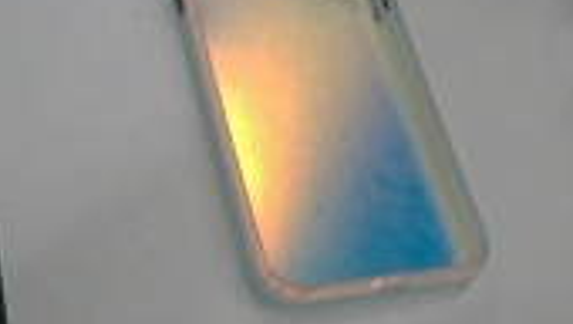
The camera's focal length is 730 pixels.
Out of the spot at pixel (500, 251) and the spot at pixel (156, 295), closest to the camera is the spot at pixel (156, 295).
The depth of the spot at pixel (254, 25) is 233 mm.
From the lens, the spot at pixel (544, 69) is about 273 mm away.
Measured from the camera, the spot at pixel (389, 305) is 201 mm away.
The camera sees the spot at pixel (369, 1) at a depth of 256 mm.
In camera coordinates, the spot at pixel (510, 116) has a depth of 255 mm.
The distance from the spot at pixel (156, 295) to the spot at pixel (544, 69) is 171 mm.
